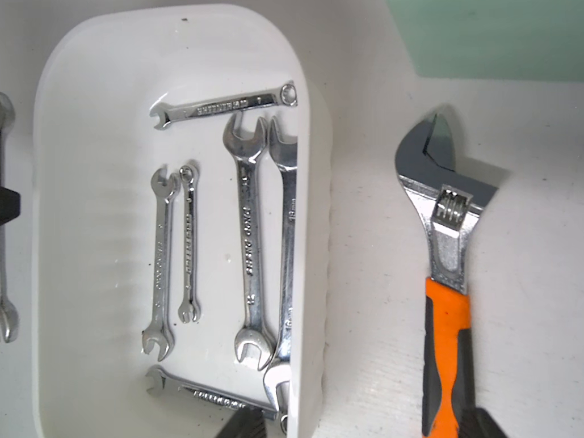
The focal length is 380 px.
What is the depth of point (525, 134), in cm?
19.8
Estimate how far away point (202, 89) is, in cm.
24.7
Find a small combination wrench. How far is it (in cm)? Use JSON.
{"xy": [189, 174], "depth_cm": 25.3}
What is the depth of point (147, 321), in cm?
26.7
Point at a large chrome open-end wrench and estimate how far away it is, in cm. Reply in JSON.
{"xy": [246, 148], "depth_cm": 23.7}
